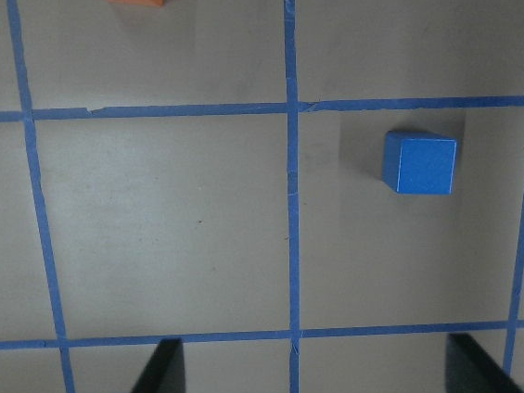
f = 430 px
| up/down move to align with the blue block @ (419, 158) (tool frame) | up by 6.2 cm |
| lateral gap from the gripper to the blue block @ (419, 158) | right by 10.7 cm |
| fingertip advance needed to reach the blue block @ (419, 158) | 21.8 cm |
